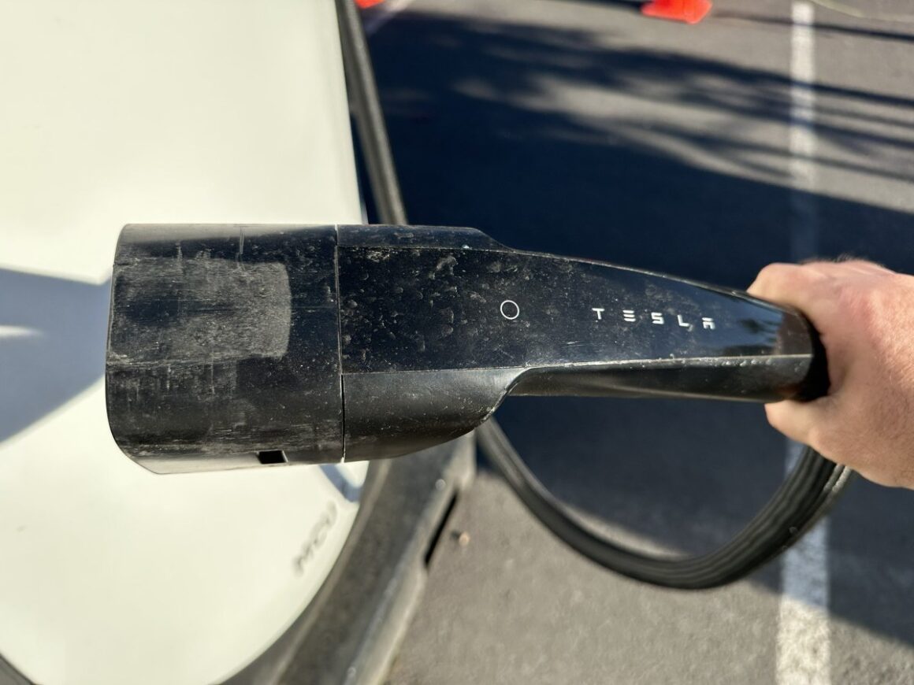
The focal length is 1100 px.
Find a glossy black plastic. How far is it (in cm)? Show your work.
Location: (403, 341)
Edge pixels: (113, 346), (815, 335)
Apparent size = √((815 - 113)² + (346 - 335)²) = 702 px
Real size ≈ 23.0 cm
Distance = focal length × real size / apparent size = 1100 × 23.0 / 702 = 36.0 cm
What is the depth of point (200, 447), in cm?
34.9
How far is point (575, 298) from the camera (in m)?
0.38
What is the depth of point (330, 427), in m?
0.35
